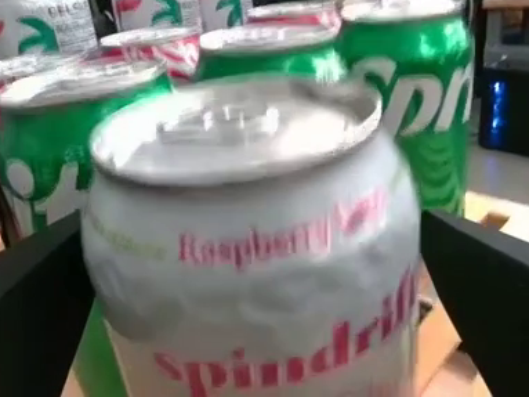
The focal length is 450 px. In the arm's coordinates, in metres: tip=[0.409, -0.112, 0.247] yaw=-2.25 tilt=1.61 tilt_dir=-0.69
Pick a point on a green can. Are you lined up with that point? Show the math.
Green can: pixel (408, 43)
Where the gripper would land, going straight down: (274, 223)
Offset right in the image ≈ 0.068 m
Offset up in the image ≈ 0.092 m
Image right, in the arm's axes = (cos(yaw), sin(yaw)) = (cos(-2.25), sin(-2.25)) = (-0.628, -0.778)
Image up, in the arm's axes = (-sin(yaw), cos(yaw)) = (0.778, -0.628)
Move = offset right × image right + offset up × image up = 0.068 × (-0.628, -0.778) + 0.092 × (0.778, -0.628) = (0.029, -0.111) m
New position = tip + move = (0.409, -0.112) + (0.029, -0.111) = (0.438, -0.223) m
Distance to move = √(0.029² + (-0.111)²) = 0.115 m
Lined up (within 0.02 m)? 0.115 ≥ 0.02, so no
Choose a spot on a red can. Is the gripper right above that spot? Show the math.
Red can: pixel (169, 44)
Where the gripper would land, going straight down: (274, 223)
Offset right in the image ≈ -0.037 m
Offset up in the image ≈ 0.128 m
Image right, in the arm's axes = (cos(yaw), sin(yaw)) = (cos(-2.25), sin(-2.25)) = (-0.628, -0.778)
Image up, in the arm's axes = (-sin(yaw), cos(yaw)) = (0.778, -0.628)
Move = offset right × image right + offset up × image up = -0.037 × (-0.628, -0.778) + 0.128 × (0.778, -0.628) = (0.123, -0.052) m
New position = tip + move = (0.409, -0.112) + (0.123, -0.052) = (0.532, -0.164) m
Distance to move = √(0.123² + (-0.052)²) = 0.134 m
Lined up (within 0.02 m)? 0.134 ≥ 0.02, so no
